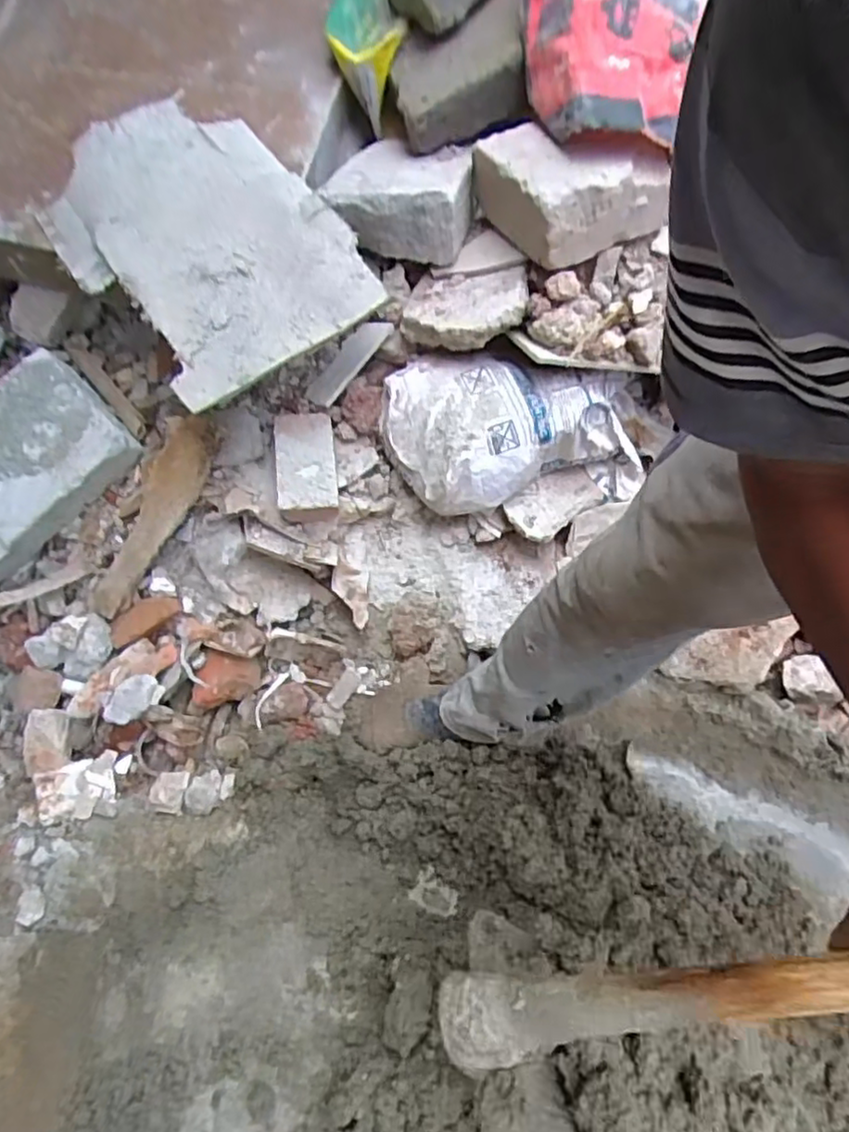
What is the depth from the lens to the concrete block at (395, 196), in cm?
97.2
